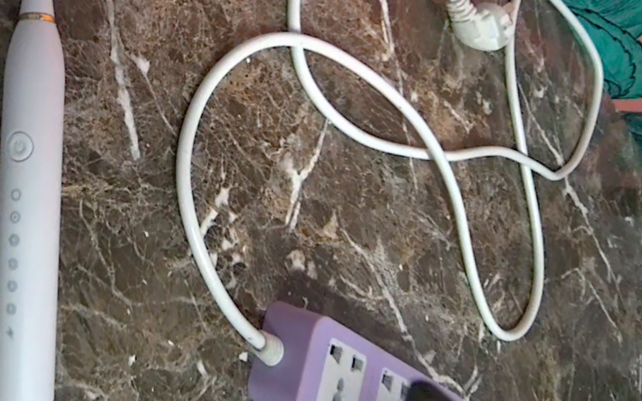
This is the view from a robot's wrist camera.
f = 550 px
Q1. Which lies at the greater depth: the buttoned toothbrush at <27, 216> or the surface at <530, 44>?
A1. surface at <530, 44>

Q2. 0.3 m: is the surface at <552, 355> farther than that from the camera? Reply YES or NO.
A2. YES

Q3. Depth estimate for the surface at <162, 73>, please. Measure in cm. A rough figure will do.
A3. 26

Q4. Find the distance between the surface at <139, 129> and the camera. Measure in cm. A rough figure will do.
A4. 25

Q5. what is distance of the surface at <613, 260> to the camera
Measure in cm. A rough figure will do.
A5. 76

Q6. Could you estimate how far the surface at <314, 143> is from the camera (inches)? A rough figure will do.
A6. 14

